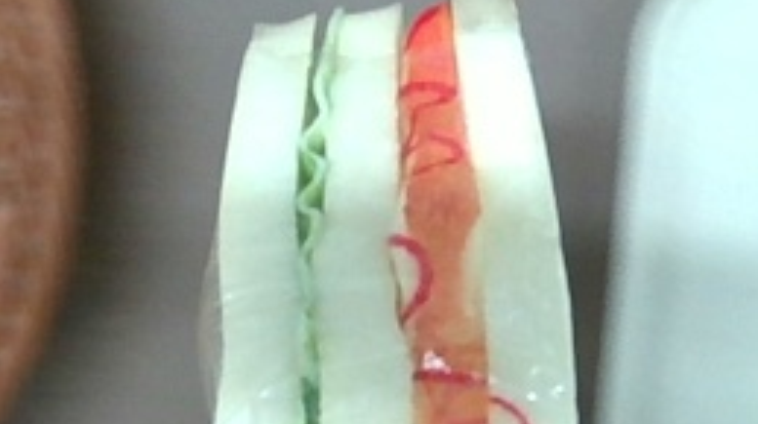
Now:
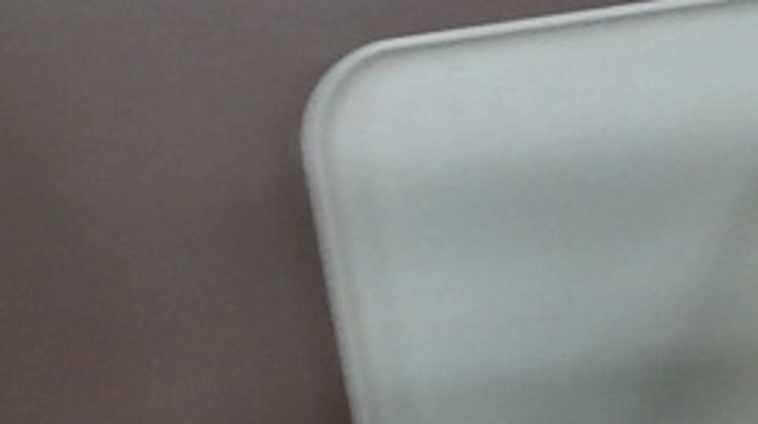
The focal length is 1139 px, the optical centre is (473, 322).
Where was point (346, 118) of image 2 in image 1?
[694, 24]
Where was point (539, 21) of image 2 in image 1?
out of view
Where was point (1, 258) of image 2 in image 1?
hidden
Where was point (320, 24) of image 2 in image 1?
out of view
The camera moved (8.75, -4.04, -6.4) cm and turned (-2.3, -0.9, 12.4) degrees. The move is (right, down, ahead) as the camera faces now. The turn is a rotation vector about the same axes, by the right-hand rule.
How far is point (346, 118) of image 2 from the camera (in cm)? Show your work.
Same point in image 1: (694, 24)
Lens distortion: small
Corrected for the turn = (694, 24) rotated by (2.3, 0.9, -12.4) degrees = (640, -69)
Disparity in x = 640 - 346 = 294 px
Pixels from centre = 640 - 473 = 167 px
Depth = (focal length * move right - pixels from centre * move ahead) / disparity = (1139 * 8.75 - 167 * (-6.4)) / 294 = (9966.25 - (-1068.8)) / 294 = 11035.05 / 294 = 37.5 cm
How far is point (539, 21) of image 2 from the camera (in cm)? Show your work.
Same point in image 1: out of view, so can't triangulate
Depth ~ 36.9 cm
